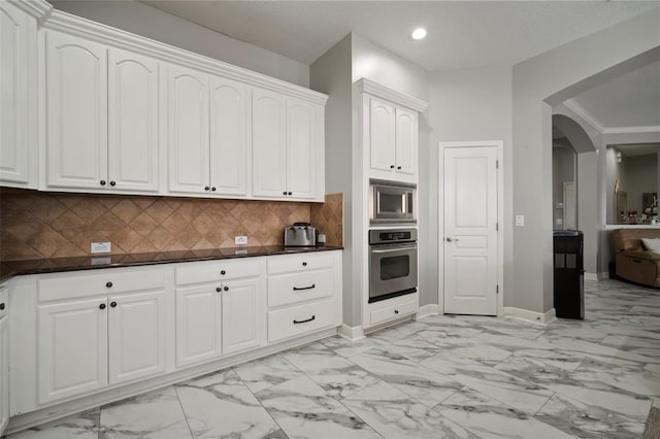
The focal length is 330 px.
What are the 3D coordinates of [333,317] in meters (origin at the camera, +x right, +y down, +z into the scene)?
(0.04, 0.99, 3.30)

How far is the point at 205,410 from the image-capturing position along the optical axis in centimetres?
205

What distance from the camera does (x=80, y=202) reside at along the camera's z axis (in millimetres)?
2514

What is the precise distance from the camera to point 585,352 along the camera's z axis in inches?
115

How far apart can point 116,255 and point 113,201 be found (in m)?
0.44

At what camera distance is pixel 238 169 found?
2.99m

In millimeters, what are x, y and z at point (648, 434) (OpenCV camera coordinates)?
(1753, 1185, 1808)

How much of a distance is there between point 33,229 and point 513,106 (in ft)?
15.9

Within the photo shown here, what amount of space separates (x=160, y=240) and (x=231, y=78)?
156 cm

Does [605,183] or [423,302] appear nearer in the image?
[423,302]

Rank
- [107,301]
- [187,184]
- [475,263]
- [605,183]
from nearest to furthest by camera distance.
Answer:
[107,301], [187,184], [475,263], [605,183]

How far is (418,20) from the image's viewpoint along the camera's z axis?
10.2 ft

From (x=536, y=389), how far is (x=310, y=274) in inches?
76.6

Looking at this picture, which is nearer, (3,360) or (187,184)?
(3,360)

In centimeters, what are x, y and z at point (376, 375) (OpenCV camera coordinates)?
(36, 119, 250)

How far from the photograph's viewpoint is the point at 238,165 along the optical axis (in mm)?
2990

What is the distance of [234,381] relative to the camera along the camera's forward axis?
242 centimetres

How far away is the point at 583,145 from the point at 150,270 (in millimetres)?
7621

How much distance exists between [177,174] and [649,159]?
11101 mm

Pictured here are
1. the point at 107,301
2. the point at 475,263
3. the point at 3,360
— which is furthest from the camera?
the point at 475,263

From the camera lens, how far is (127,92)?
2424 mm

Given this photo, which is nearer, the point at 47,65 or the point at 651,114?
the point at 47,65

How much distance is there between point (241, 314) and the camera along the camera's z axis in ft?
8.78
